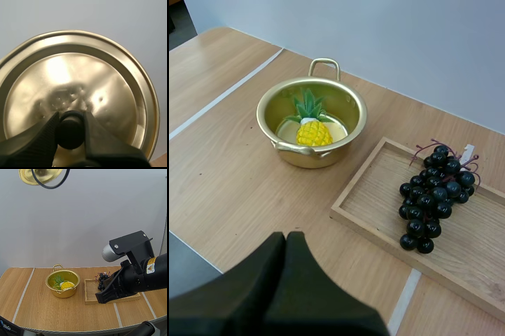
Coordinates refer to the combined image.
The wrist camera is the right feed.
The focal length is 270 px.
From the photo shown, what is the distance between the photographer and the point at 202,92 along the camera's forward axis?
526 millimetres

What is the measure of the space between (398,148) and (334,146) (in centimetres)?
12.2

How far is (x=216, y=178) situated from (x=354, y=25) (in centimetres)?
36.7

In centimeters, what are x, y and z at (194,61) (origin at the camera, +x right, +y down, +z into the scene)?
(-31.8, -23.7, 58.3)

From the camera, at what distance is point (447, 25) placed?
426 mm

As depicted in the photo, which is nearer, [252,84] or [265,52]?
[252,84]

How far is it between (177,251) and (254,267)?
1220 mm

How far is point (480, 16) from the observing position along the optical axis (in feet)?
1.300

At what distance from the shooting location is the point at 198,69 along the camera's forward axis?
568mm

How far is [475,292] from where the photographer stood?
31.4cm

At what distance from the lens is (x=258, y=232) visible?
362 mm

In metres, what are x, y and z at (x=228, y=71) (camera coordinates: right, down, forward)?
(-0.234, -0.210, 0.570)

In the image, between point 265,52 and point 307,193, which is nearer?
point 307,193

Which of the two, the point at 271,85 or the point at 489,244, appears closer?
the point at 489,244

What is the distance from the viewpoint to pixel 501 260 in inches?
13.98

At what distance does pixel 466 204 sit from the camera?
40.0 cm

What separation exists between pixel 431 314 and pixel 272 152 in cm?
31.8
